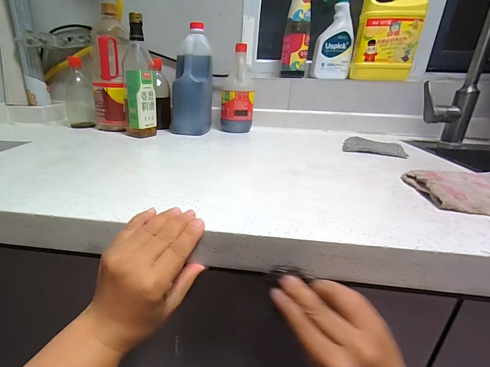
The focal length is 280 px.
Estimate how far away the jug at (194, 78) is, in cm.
70.1
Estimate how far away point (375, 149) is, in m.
0.579
